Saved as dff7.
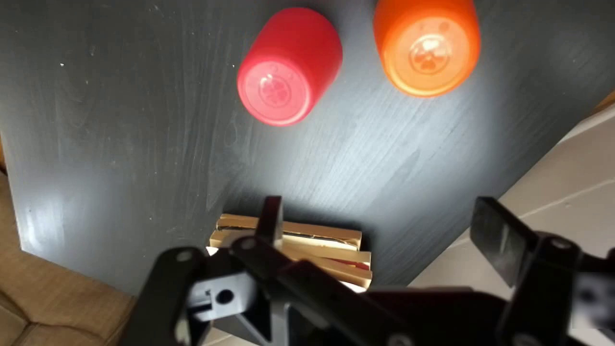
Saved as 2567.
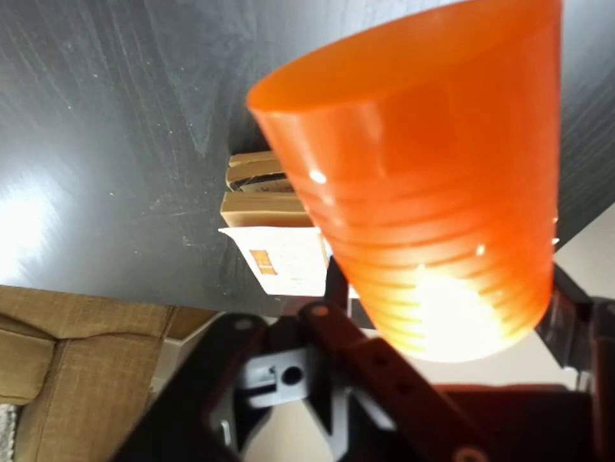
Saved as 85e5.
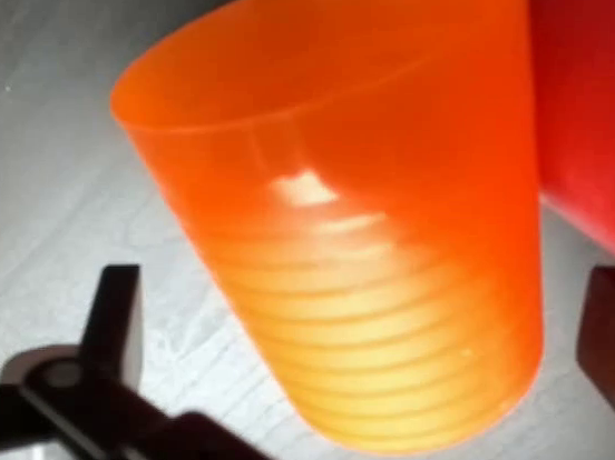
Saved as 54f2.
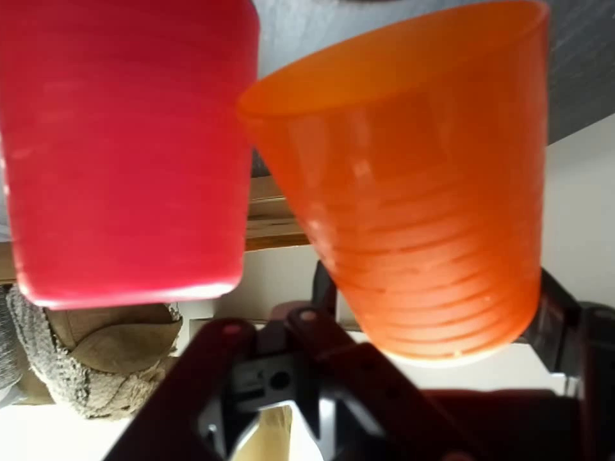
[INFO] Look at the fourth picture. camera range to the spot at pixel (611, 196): 46.3 cm
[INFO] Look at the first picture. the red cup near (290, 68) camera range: 21.7 cm
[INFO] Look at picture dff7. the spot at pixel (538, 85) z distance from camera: 29.3 cm
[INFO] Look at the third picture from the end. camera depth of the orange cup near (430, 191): 9.5 cm
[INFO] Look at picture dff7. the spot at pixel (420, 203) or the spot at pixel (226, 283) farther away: The spot at pixel (420, 203)
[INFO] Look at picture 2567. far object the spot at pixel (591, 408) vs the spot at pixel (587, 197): The spot at pixel (587, 197)
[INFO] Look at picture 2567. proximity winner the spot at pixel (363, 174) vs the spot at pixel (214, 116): The spot at pixel (363, 174)
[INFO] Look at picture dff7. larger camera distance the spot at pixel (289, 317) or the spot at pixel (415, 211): The spot at pixel (415, 211)
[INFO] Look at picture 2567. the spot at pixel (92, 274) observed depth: 48.6 cm
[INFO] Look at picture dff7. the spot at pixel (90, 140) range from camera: 41.7 cm
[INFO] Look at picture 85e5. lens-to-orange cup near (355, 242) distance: 12.9 cm
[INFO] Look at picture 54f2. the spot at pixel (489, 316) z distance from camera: 11.5 cm
